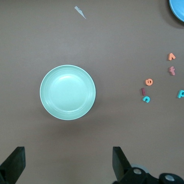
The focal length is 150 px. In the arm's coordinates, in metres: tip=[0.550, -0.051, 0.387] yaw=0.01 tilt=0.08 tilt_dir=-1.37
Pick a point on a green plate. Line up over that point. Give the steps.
Green plate: pixel (68, 92)
Spot straight below the gripper: (74, 93)
Gap right in the picture ≈ -0.022 m
Gap up in the picture ≈ 0.005 m
Picture right, in the arm's axes = (cos(yaw), sin(yaw)) = (cos(0.01), sin(0.01)) = (1.000, 0.010)
Picture up, in the arm's axes = (-sin(yaw), cos(yaw)) = (-0.010, 1.000)
Move = gap right × picture right + gap up × picture up = -0.022 × (1.000, 0.010) + 0.005 × (-0.010, 1.000) = (-0.022, 0.005) m
Goal = tip + move = (0.550, -0.051) + (-0.022, 0.005) = (0.528, -0.046) m
Length of the move = √((-0.022)² + 0.005²) = 0.023 m
Lined up before moving (within 0.02 m)? 0.023 ≥ 0.02, so no
